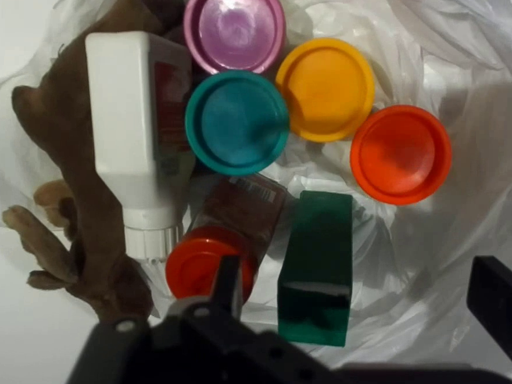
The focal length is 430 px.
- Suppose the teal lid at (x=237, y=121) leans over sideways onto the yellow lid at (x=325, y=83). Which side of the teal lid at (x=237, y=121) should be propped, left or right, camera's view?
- right
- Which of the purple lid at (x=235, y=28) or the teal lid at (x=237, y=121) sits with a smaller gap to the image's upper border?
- the purple lid
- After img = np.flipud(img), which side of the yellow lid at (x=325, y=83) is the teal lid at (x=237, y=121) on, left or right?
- left
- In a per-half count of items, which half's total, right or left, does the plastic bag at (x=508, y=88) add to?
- right
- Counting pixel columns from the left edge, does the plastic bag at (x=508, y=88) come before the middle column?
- no
